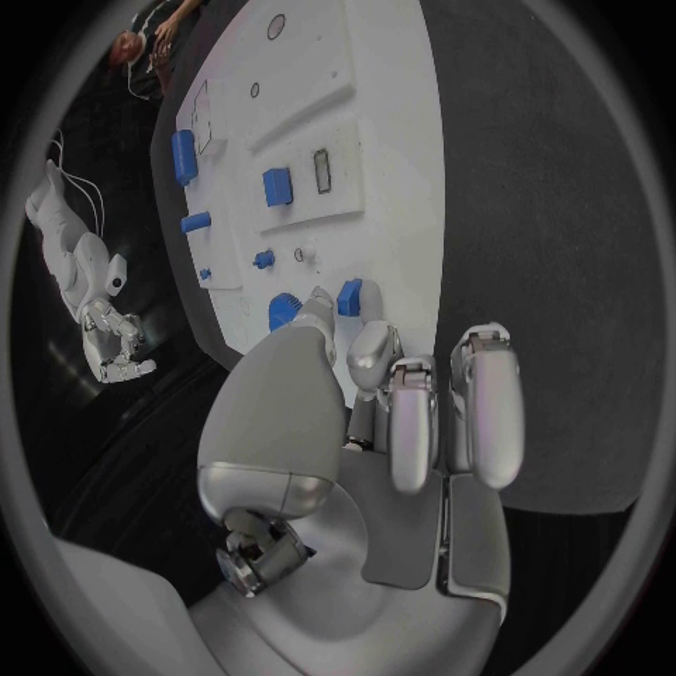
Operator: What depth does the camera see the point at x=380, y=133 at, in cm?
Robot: about 8.9 centimeters
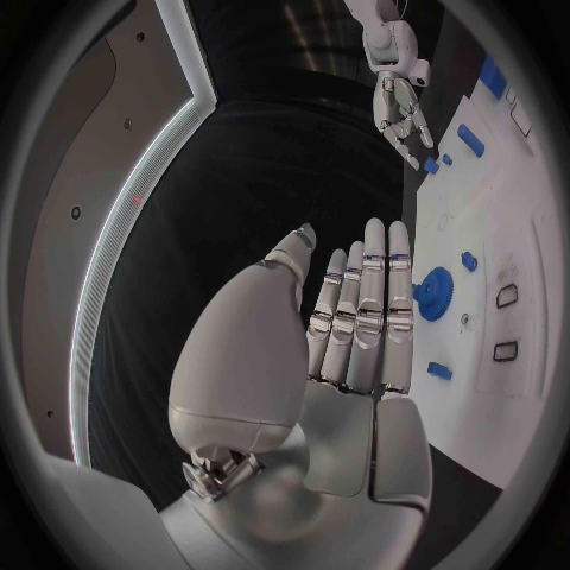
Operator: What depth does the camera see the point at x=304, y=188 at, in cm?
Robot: about 65.7 centimeters
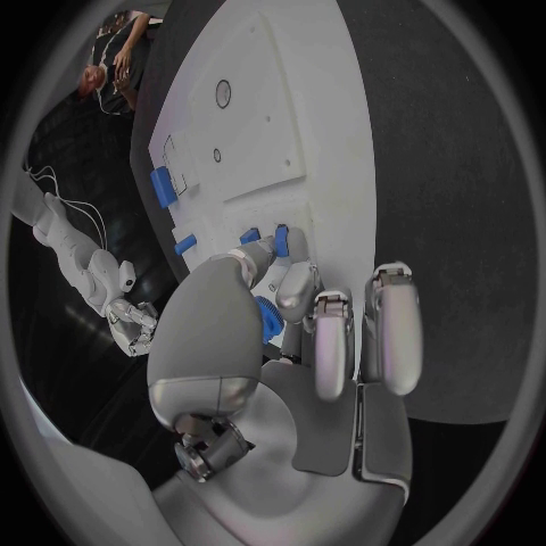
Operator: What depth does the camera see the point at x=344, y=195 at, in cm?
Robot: about 10.0 centimeters
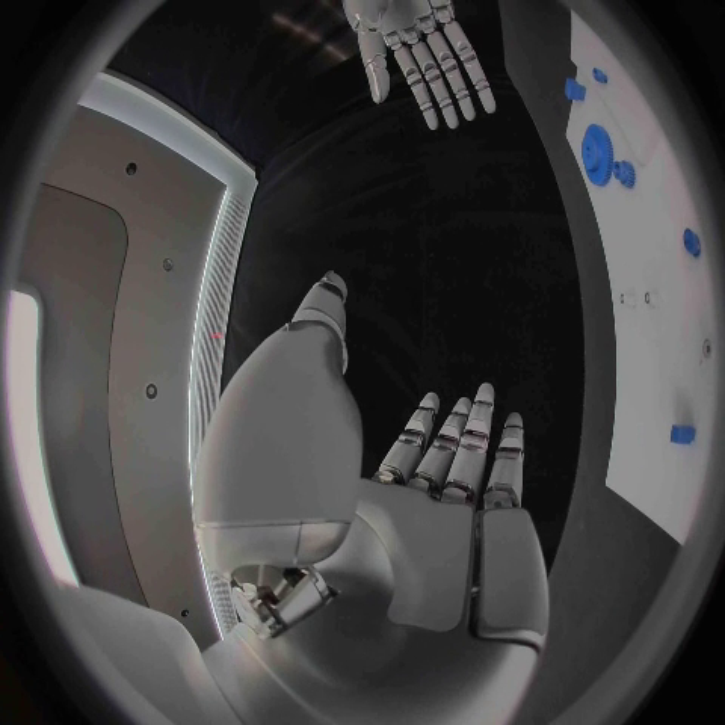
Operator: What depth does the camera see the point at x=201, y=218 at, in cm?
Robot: about 97.4 centimeters
